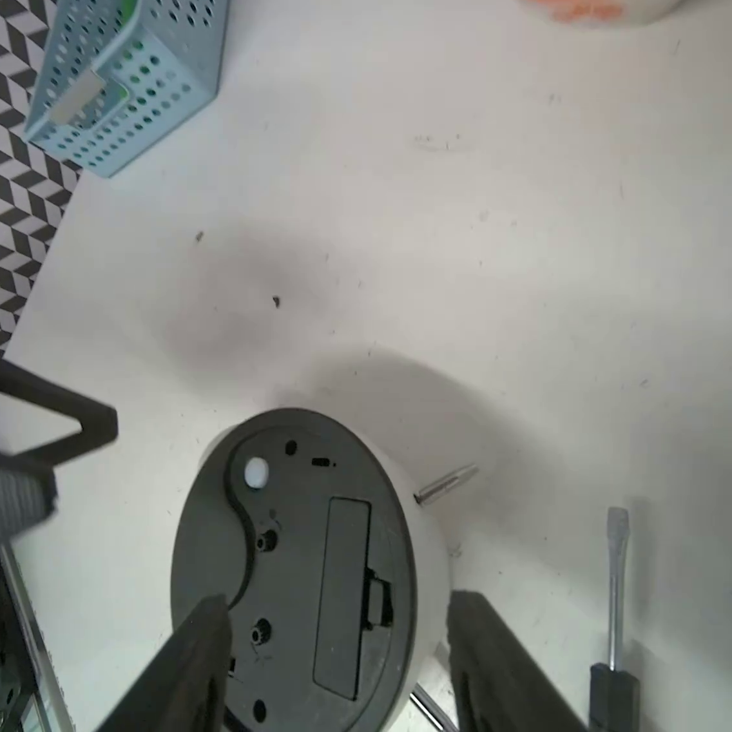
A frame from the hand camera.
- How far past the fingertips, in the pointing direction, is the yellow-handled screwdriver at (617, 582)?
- Around 34 millimeters to go.
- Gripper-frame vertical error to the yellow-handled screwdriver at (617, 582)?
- Move the gripper 34 millimeters down.
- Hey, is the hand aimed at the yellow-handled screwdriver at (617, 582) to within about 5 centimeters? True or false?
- false
